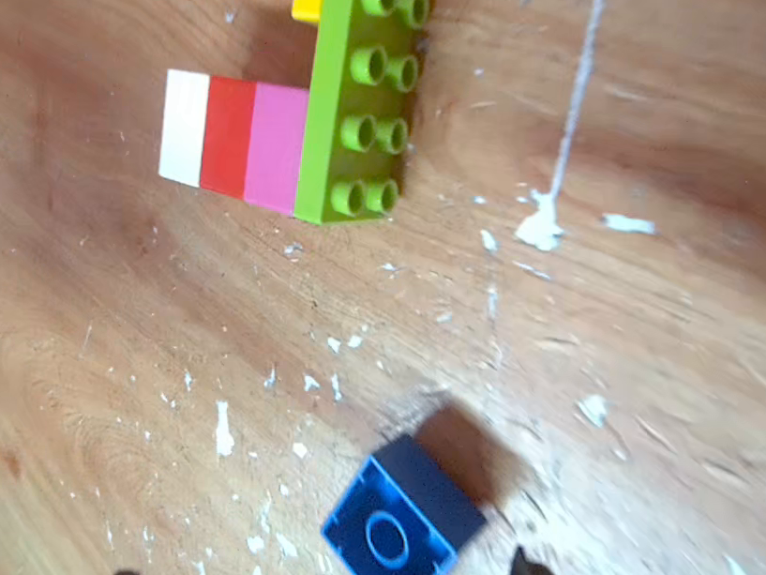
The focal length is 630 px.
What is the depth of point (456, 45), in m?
0.174
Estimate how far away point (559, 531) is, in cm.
16.4
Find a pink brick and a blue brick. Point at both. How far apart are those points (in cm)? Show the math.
Pink brick: pixel (281, 105), depth ≈ 17.3 cm
Blue brick: pixel (399, 527), depth ≈ 16.8 cm
Gap across the image ≈ 11.1 cm
Depth gap = 17.3 − 16.8 = 0.5 cm
Straight-line distance = √(gap across the image² + depth gap²) = √(11.1² + 0.5²) = 11.1 cm
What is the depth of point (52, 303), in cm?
31.3
